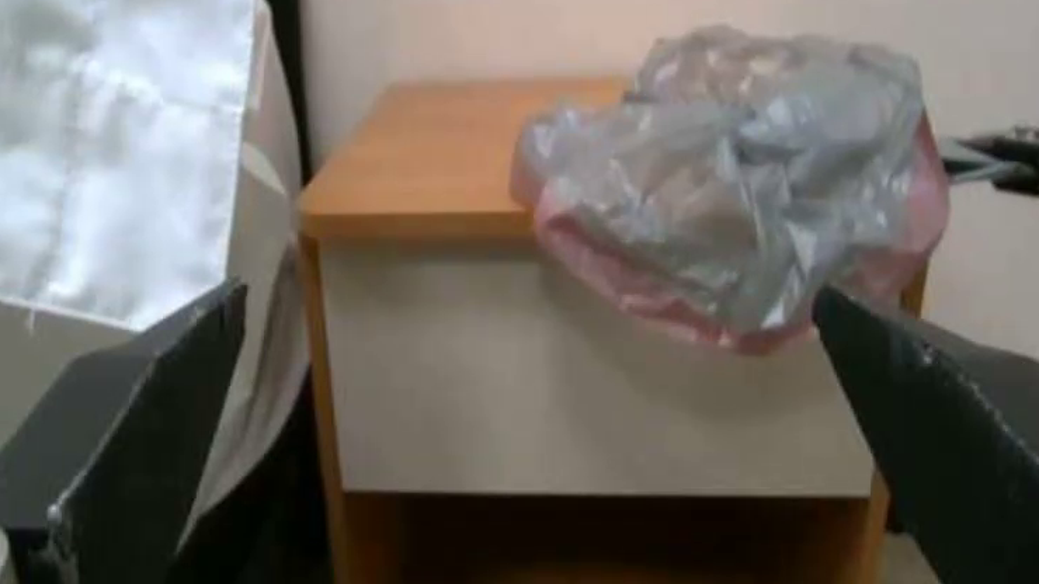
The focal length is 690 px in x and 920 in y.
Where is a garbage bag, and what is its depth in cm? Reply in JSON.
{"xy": [763, 170], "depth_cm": 37.5}
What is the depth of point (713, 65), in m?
0.508
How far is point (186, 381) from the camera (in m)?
0.099
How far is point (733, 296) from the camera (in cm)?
36.9
